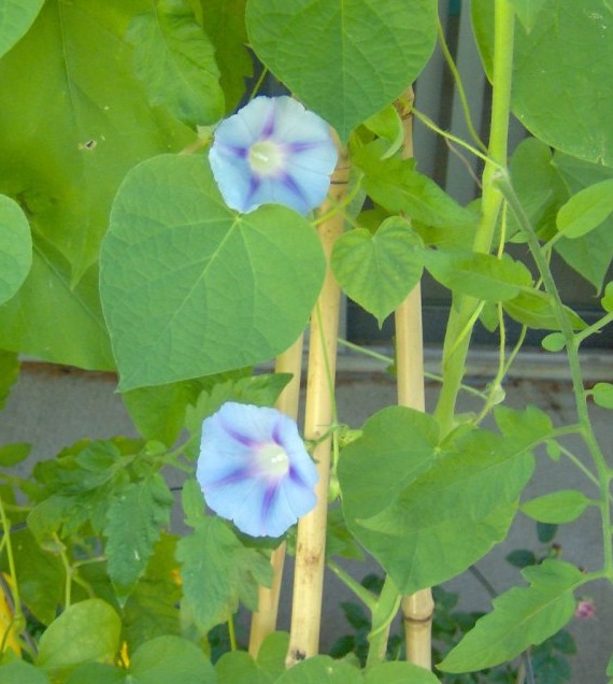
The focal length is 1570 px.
**Depth estimate for the bamboo cane at [412, 398], please. Use millimetres. Reply in plain English.**
The depth of the bamboo cane at [412, 398] is 818 mm.

**Distance between the blue morning glory flower at [255, 469] and the bamboo cane at [412, 398] please
Use millimetres. Reply in plain English.**
The distance of the blue morning glory flower at [255, 469] from the bamboo cane at [412, 398] is about 95 mm.

**Distance of the large green leaf at [201, 275] from the lens? Use millimetres. Reply in plain English.**
From the lens, the large green leaf at [201, 275] is about 702 mm away.

**depth from camera for the blue morning glory flower at [255, 469]
Use millimetres. Reply in plain English.**
The depth of the blue morning glory flower at [255, 469] is 782 mm.

**What's the straight distance from the large green leaf at [201, 275] over to the thin green stem at [459, 87]? Use millimetres. Reply in plain English.**
distance from the large green leaf at [201, 275] to the thin green stem at [459, 87] is roughly 179 mm

**how far is pixel [222, 528] from pixel [117, 546] in real life
Use millimetres. Reply in plain English.**
Between pixel [117, 546] and pixel [222, 528], the distance is 57 mm.

**Looking at this photo, what's the depth of the thin green stem at [459, 87]? Use millimetres. Reply in plain English.**
Judging by eye, the thin green stem at [459, 87] is 786 mm from the camera.

**what is distance of pixel [222, 528] to the camera
Use millimetres. Reply in plain English.**
The image puts pixel [222, 528] at a depth of 806 mm.

